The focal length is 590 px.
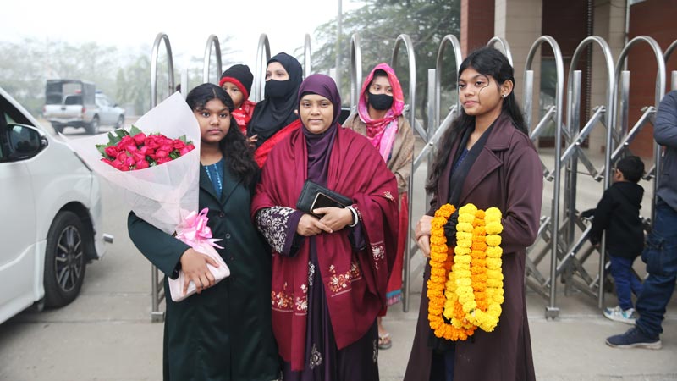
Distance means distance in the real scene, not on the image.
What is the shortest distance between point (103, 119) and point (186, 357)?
2610cm

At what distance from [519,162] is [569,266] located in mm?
2685

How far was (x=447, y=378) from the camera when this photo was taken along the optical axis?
2430 millimetres

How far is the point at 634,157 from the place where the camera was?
13.4ft

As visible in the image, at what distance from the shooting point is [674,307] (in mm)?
4488

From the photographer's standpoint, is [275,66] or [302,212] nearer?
[302,212]

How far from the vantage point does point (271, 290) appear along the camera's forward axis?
2707 mm

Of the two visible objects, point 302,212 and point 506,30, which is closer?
point 302,212

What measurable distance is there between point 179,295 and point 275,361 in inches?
23.3

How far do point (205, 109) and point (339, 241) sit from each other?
0.83 meters

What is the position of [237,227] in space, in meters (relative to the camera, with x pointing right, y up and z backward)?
(-0.44, -0.16, -2.56)

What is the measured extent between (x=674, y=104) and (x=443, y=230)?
7.31 ft

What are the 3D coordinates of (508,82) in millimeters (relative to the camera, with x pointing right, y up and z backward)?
(664, 423, -2297)

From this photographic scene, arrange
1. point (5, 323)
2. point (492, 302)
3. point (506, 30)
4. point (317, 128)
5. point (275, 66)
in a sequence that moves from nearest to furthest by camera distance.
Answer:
point (492, 302) < point (317, 128) < point (275, 66) < point (5, 323) < point (506, 30)

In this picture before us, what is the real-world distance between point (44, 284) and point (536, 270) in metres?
3.63

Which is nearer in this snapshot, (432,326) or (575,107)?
(432,326)

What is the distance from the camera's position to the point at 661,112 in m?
3.62

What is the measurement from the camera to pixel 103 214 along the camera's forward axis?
8.48m

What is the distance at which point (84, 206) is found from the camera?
4848mm

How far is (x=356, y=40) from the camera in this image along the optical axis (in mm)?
4328

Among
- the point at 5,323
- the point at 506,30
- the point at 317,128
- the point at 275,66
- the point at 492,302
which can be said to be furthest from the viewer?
the point at 506,30

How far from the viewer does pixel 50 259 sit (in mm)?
4223

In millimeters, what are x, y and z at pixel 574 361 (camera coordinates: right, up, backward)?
(1458, -1060, -3629)
